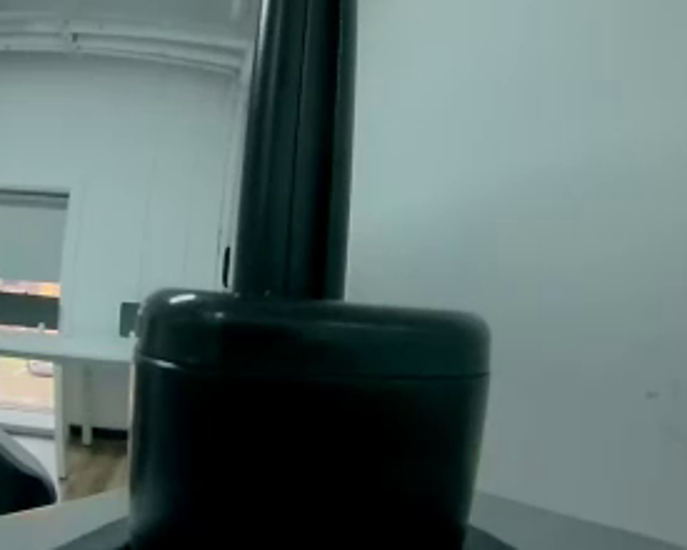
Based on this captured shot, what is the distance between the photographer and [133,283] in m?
2.48

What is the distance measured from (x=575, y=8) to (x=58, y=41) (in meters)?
3.12

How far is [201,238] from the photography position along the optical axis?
2678mm

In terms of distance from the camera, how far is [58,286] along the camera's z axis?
2305mm

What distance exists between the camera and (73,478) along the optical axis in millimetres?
1677

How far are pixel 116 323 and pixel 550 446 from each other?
2.71 metres

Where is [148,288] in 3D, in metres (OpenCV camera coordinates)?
(-1.417, 0.099, 2.519)

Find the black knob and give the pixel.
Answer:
(303, 418)

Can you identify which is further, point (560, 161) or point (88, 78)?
point (88, 78)

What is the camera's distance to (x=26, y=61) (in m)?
2.16

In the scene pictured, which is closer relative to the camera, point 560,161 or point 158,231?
point 560,161

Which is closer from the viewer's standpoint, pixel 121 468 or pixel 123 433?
pixel 121 468

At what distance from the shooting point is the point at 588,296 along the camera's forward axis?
56.9cm

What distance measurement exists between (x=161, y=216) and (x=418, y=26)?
7.219 feet

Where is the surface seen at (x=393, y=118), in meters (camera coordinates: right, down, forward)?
(0.176, -0.533, 1.237)

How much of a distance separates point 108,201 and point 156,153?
511 mm

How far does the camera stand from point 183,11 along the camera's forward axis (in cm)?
253.0

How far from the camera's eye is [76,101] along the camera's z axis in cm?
233.9
